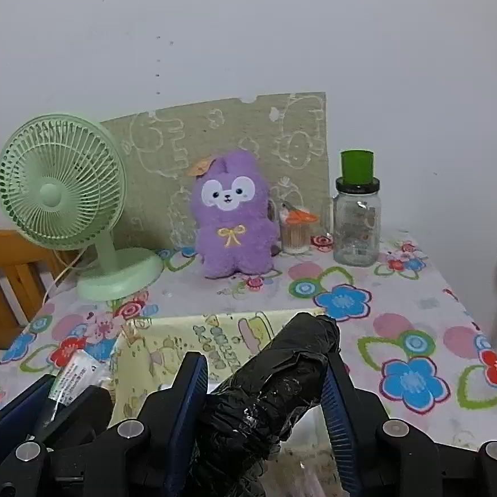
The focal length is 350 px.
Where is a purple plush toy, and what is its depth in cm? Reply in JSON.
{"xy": [234, 237], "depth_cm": 55.7}
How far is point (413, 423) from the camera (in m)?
0.300
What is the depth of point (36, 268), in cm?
72.8
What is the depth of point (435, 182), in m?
0.638
